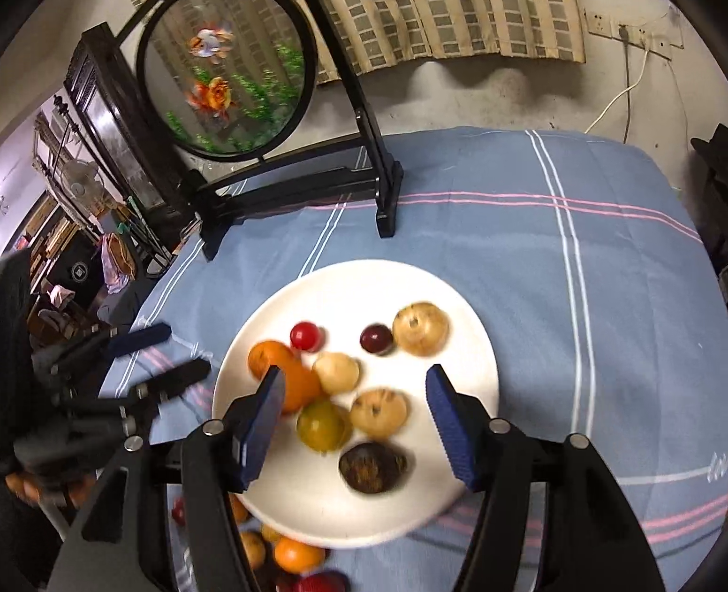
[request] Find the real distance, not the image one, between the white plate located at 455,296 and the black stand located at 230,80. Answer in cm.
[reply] 37.4
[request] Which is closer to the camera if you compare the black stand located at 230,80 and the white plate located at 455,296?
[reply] white plate
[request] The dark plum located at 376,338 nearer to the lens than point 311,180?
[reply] yes
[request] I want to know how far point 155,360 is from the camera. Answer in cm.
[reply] 35.5
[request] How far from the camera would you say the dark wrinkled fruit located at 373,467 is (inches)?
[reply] 6.8
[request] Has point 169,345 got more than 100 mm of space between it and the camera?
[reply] yes
